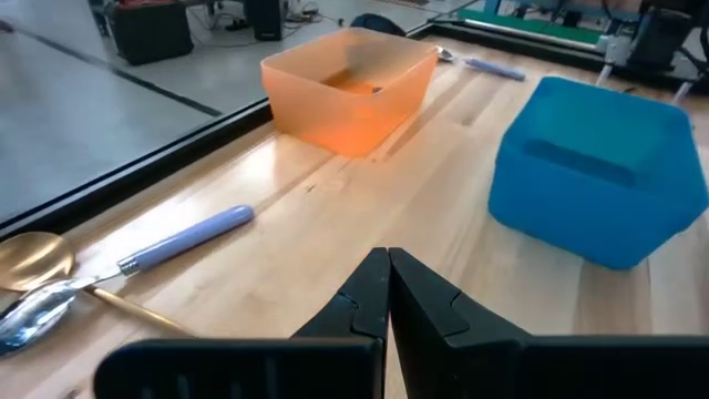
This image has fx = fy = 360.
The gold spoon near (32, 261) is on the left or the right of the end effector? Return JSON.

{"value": "left"}

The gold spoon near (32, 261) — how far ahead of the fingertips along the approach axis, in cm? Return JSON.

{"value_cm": 10.2}

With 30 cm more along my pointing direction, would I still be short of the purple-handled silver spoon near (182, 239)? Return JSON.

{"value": false}

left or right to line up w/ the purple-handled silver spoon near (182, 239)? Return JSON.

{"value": "left"}

